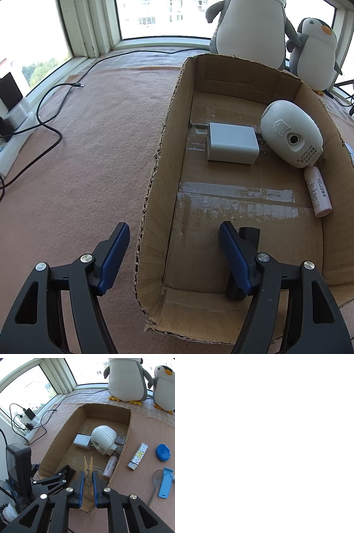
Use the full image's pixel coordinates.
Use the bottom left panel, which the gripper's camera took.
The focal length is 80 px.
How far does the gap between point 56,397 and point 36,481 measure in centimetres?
56.8

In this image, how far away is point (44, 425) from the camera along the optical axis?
397 mm

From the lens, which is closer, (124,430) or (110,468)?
(110,468)

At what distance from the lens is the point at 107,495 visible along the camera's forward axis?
0.07 m

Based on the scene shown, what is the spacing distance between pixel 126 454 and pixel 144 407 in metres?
0.24

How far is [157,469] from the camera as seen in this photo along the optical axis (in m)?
0.15

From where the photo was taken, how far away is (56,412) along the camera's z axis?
42.0cm

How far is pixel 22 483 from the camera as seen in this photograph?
90 millimetres

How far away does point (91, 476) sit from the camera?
12.1 cm

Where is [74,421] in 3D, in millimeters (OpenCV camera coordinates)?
(-40, -78, 261)

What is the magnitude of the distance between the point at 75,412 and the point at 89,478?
0.21 metres

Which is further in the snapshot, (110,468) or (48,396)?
(48,396)

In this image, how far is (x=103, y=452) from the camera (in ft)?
0.60

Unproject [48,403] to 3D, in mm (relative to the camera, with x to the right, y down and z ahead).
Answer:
(-269, -293, 486)

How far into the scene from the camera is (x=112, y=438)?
0.573 feet

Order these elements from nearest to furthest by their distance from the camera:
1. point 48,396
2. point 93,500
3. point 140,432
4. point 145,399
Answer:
point 93,500, point 140,432, point 145,399, point 48,396

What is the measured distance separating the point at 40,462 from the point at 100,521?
0.917ft
